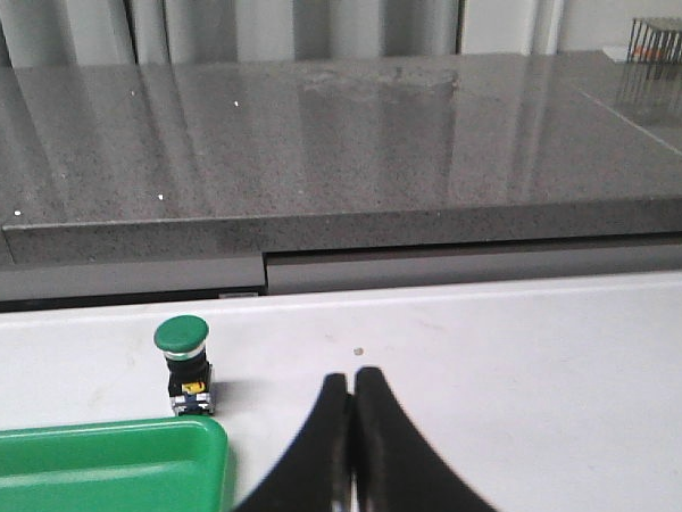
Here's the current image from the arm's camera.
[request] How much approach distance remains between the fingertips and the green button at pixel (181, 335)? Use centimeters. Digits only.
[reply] 26.2
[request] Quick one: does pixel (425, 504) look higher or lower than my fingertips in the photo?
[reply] lower
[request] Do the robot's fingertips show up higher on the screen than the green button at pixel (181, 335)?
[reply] no
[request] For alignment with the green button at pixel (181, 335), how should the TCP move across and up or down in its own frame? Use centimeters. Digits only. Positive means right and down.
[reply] -12.5, 12.2
